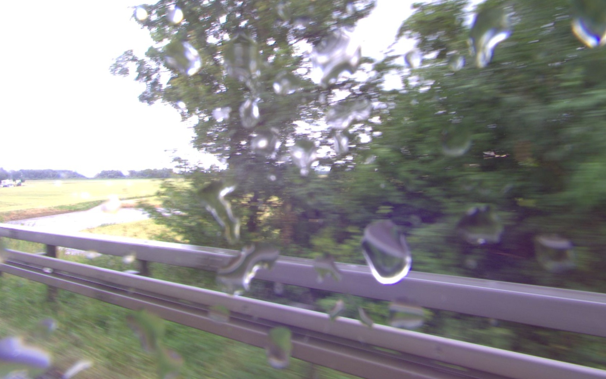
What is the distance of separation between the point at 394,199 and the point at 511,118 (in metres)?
1.60

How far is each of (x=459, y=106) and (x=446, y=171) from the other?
41.9 inches

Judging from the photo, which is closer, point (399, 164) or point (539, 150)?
point (539, 150)

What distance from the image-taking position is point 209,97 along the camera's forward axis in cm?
590

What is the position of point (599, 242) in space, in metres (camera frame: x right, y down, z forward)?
(2.87, 0.49, 3.46)

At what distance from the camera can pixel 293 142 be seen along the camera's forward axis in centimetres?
512

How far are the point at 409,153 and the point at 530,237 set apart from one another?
2.04 meters

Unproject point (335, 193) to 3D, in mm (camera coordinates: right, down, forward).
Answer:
(469, 52, 5127)

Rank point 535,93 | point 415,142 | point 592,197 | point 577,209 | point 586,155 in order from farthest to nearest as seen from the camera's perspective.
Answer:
1. point 415,142
2. point 535,93
3. point 577,209
4. point 586,155
5. point 592,197

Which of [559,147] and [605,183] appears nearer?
[605,183]

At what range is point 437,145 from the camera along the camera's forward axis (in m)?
4.86

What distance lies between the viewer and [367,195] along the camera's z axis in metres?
5.04

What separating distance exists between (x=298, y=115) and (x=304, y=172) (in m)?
0.78

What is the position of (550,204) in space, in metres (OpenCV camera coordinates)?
(2.58, 0.15, 3.73)

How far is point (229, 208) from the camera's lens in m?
5.05

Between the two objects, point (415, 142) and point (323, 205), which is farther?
point (415, 142)

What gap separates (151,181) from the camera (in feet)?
17.1

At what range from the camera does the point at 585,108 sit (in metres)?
3.22

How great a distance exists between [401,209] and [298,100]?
218 centimetres

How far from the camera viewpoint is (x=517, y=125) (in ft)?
12.7

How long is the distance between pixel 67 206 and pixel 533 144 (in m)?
79.5

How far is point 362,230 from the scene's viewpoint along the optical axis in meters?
4.86

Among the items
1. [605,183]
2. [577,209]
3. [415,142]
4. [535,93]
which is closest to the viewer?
[605,183]
